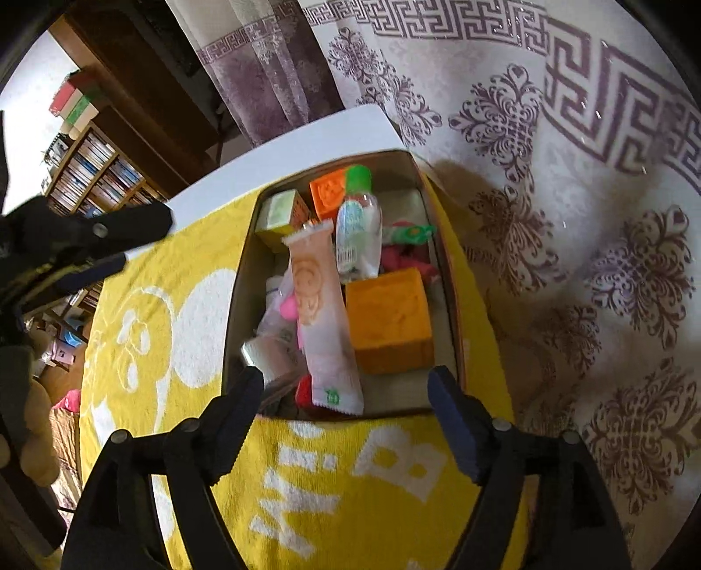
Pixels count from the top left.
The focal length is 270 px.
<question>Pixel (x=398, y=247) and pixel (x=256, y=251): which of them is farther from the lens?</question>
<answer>pixel (x=256, y=251)</answer>
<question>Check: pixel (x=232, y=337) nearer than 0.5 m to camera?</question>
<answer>yes</answer>
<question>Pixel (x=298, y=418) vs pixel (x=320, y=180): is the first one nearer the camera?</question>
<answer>yes</answer>
